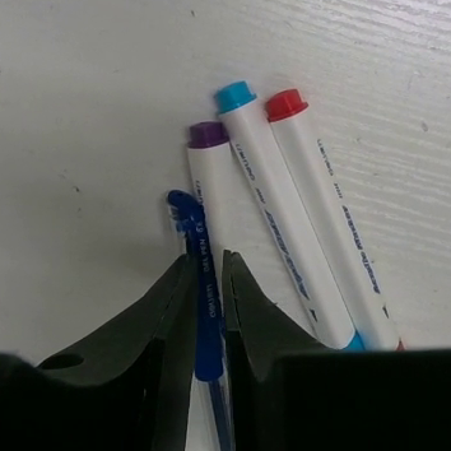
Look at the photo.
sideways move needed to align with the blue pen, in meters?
Measured sideways from the fingers, the position of the blue pen is 0.008 m to the left.
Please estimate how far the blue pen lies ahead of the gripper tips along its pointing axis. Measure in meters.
Ignoring sideways offset, the blue pen is ahead of the fingertips along the gripper's pointing direction by 0.019 m.
